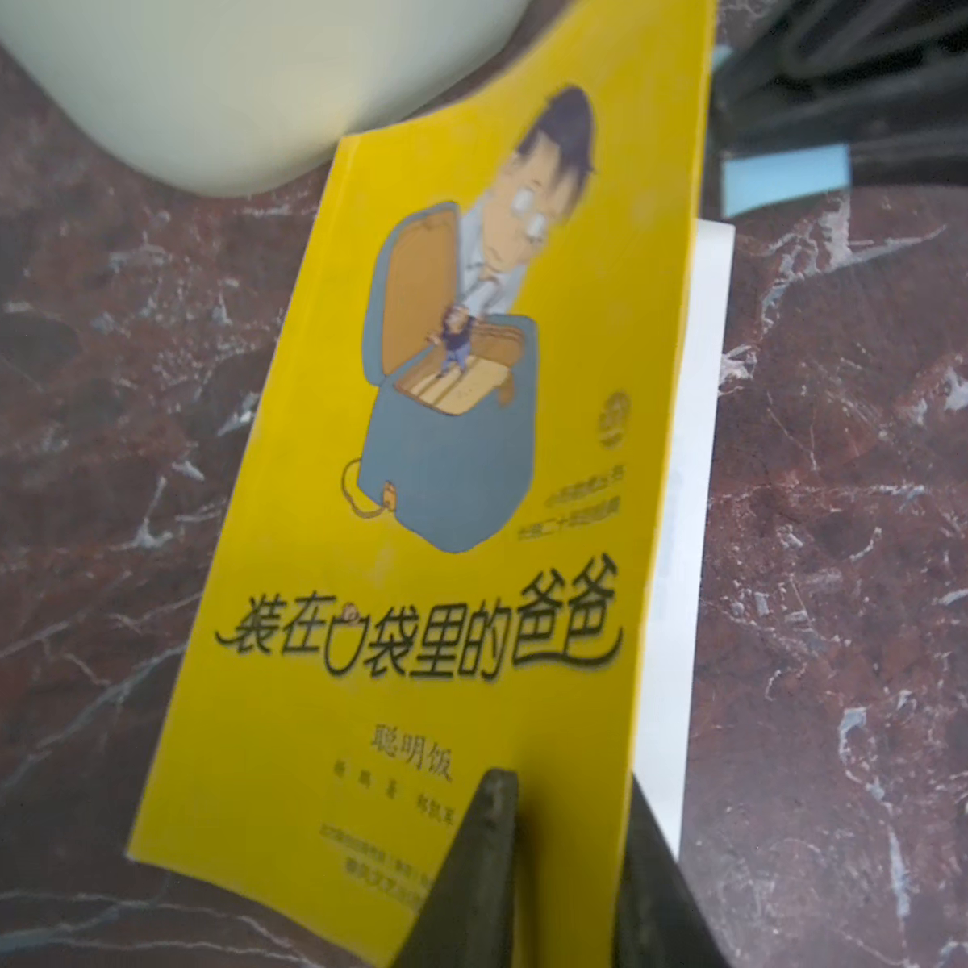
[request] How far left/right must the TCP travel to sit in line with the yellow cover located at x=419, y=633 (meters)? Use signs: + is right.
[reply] -0.030
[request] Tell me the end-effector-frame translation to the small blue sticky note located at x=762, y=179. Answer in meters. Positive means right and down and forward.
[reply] [0.036, -0.090, 0.043]
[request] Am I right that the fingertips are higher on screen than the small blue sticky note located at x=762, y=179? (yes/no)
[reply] no
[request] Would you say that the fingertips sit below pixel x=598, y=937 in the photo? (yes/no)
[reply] no
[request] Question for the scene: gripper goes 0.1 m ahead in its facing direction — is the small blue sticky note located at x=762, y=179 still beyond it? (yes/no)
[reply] no
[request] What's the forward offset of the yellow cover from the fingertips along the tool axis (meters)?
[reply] 0.031
